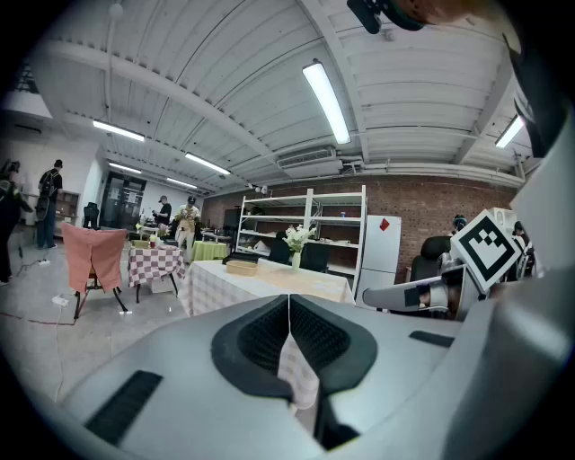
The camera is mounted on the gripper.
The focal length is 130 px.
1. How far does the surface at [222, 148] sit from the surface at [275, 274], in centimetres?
The distance is about 335 centimeters.
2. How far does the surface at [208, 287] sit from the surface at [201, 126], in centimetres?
The distance is about 300 centimeters.
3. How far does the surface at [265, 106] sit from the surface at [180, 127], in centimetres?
The distance is about 190 centimeters.
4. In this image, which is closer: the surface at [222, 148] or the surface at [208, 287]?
The surface at [208, 287] sits closer.
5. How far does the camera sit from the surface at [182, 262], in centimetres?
The surface at [182, 262] sits about 144 centimeters away.
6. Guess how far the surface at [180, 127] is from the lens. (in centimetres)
193 centimeters, roughly.
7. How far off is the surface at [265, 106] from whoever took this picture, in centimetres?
Approximately 163 centimeters.
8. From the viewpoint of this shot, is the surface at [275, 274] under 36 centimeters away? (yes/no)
No.
